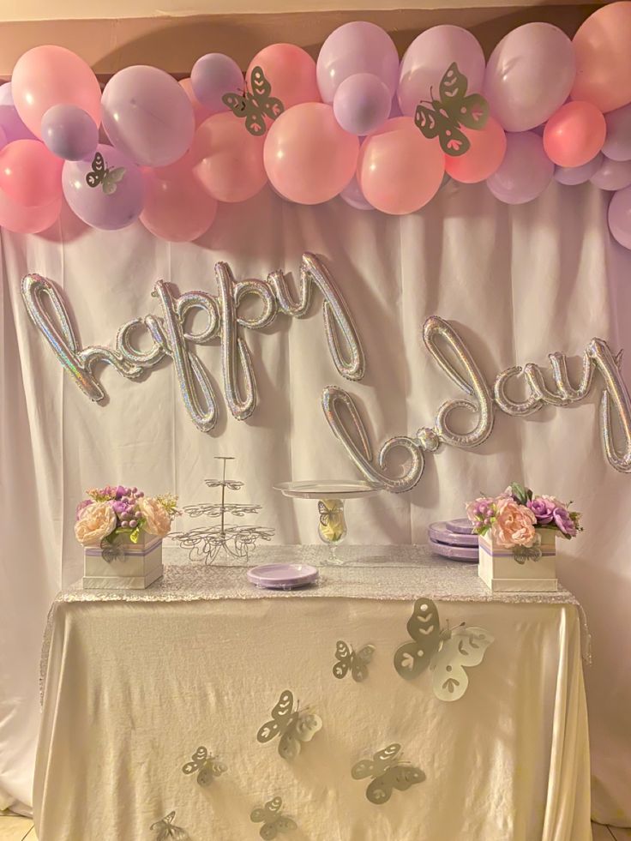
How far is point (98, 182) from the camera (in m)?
1.932
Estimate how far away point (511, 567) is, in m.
1.772
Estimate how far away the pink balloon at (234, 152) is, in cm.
198.2
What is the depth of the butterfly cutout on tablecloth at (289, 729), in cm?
178.1
